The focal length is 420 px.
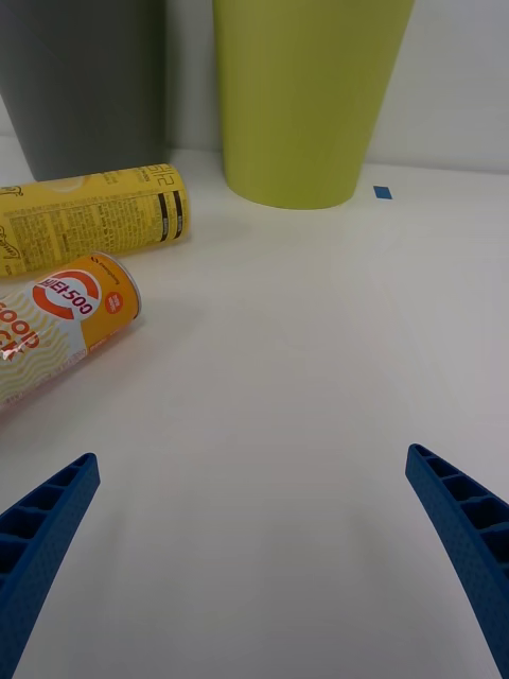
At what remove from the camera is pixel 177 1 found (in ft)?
1.529

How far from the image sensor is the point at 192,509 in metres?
0.197

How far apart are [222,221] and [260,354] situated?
197 mm

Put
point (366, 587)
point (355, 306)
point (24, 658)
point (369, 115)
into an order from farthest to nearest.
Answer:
point (369, 115) > point (355, 306) > point (366, 587) > point (24, 658)

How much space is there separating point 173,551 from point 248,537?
0.034m

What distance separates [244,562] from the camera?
7.11 inches

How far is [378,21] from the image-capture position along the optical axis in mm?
334

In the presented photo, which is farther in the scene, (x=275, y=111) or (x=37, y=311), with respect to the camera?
(x=275, y=111)

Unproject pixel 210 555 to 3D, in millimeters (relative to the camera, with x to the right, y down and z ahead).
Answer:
(-19, 95, 182)

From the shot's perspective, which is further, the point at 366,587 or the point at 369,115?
the point at 369,115

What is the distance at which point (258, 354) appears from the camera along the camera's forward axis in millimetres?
279

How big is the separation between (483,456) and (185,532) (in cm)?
16.5

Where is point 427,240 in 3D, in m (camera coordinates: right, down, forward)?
(0.176, -0.101, 0.418)

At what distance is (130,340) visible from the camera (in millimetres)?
282

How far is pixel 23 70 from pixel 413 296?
0.391 m

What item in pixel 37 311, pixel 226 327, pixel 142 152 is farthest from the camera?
pixel 142 152

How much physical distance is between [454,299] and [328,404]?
0.169 m

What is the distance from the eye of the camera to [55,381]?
251mm

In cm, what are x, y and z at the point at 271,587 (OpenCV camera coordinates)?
(0.8, 10.4, 17.4)

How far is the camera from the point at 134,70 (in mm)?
395

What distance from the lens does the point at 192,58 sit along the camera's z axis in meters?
0.502

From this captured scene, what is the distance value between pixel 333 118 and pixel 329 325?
0.213 m

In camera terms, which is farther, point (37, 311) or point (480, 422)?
point (480, 422)
